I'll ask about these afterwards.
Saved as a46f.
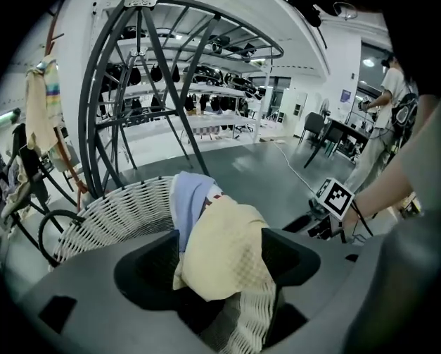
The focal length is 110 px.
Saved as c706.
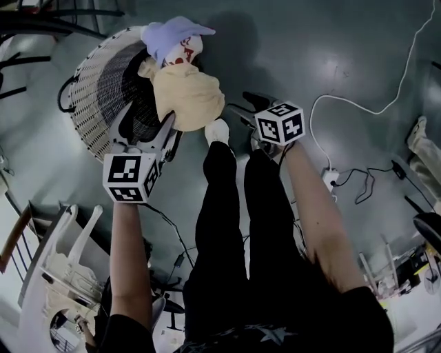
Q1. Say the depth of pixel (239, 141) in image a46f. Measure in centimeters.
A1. 203.5

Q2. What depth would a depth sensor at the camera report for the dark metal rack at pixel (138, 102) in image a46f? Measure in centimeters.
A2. 99.3

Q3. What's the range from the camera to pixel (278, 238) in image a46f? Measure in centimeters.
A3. 6.0

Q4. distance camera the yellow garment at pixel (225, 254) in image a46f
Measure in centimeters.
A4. 11.9

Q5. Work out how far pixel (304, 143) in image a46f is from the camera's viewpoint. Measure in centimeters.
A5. 247.0

